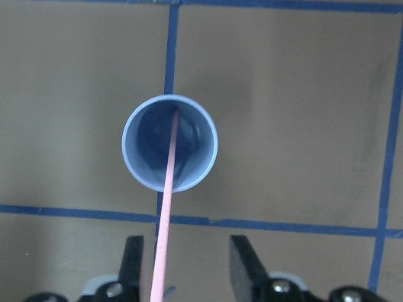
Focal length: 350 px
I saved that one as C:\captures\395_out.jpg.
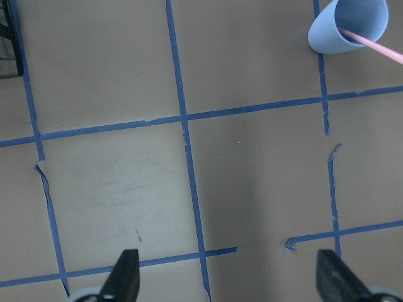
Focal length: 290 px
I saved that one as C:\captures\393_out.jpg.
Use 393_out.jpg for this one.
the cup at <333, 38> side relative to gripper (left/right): Right
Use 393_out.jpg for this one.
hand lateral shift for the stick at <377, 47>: Right: 0.210 m
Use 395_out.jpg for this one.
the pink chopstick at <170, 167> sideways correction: Left: 0.003 m
